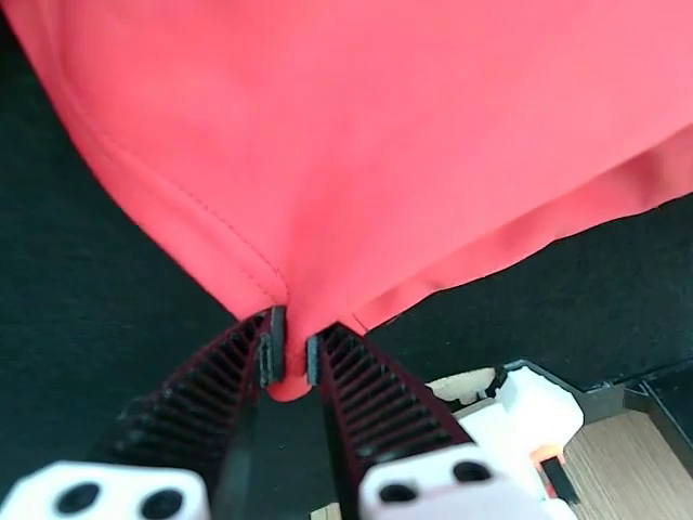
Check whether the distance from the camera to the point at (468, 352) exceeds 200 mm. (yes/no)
yes
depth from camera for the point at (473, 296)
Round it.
23 cm
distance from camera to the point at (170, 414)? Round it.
9 cm
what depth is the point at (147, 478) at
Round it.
7 cm
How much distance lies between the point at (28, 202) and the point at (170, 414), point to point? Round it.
13 cm
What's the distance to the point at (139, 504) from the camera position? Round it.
7 cm
